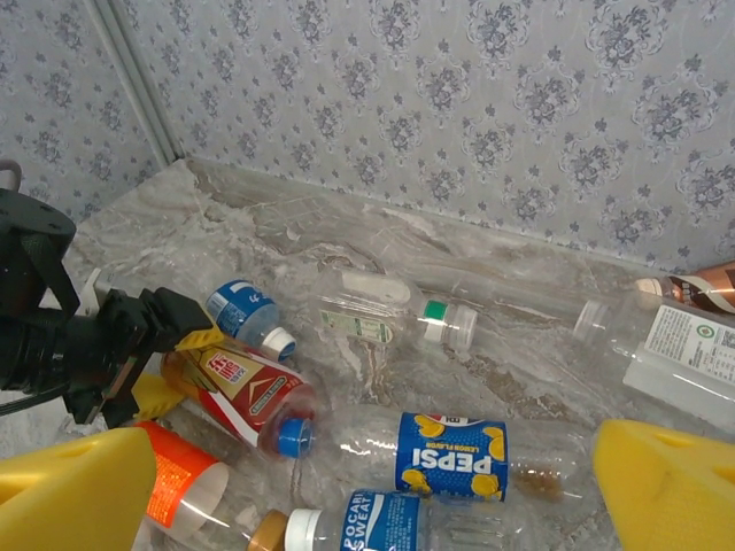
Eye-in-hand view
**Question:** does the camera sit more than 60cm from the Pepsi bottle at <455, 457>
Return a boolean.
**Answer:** False

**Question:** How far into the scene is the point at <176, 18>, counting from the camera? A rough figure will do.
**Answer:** 65cm.

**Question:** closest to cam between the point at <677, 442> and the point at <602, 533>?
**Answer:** The point at <677, 442>.

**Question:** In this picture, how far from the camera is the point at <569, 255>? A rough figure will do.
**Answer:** 53cm.

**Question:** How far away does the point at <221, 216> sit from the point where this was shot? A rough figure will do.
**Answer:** 66cm.

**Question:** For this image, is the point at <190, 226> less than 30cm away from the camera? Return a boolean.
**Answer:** False

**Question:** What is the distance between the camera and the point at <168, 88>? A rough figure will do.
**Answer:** 76cm.

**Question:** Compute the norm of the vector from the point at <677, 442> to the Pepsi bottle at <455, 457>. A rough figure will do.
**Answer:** 25cm.

